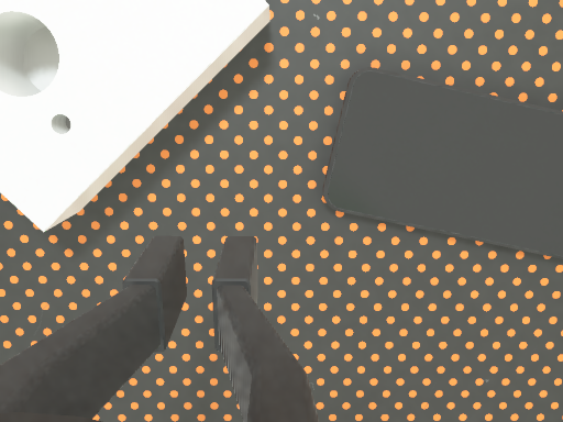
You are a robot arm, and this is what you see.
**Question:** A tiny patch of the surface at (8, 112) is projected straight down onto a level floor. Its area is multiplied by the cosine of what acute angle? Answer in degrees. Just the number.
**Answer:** 0

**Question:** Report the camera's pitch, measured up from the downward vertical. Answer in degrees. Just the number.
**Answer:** 12

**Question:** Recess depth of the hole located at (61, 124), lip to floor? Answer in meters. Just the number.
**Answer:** 0.015

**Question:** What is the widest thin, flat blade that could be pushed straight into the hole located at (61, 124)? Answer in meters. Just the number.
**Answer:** 0.008

